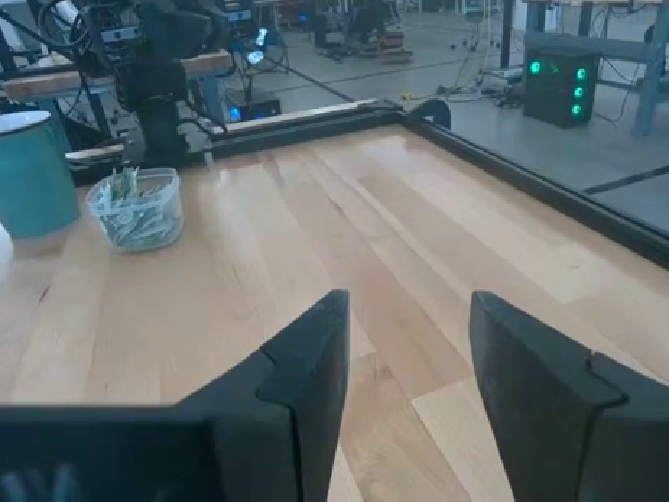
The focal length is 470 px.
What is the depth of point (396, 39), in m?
4.833
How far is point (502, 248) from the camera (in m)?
0.424
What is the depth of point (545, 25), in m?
4.013
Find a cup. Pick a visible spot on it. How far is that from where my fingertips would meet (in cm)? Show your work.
Where the fingertips would meet: at (409, 319), depth ≈ 10.9 cm
Cup: at (137, 210), depth ≈ 44.3 cm
Forward = object depth - fingertip depth = 44.3 - 10.9 = 33.4 cm
Right of the fingertips ≈ -22.5 cm
Down from the fingertips ≈ -4.5 cm
Straight-line distance = sqrt(forward^2 + right^2 + down^2) = sqrt(33.4^2 + (-22.5)^2 + (-4.5)^2) = 40.5 cm
